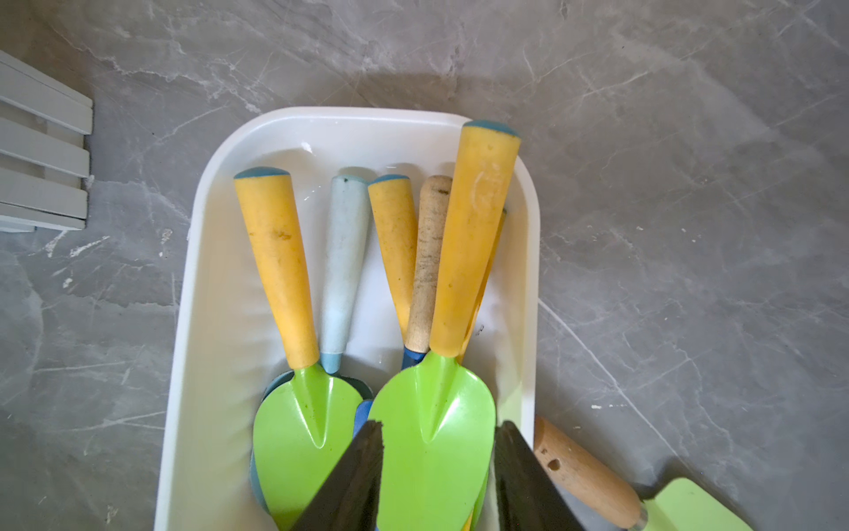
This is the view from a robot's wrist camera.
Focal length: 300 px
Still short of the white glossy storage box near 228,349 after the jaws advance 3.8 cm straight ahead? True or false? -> true
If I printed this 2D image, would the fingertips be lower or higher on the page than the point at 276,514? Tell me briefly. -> The fingertips are higher in the 2D image.
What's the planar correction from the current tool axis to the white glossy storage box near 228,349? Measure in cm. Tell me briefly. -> Shift 11.1 cm left and 2.2 cm down.
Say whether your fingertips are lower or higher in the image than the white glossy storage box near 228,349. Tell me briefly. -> In the image, the fingertips appear lower than the white glossy storage box near 228,349.
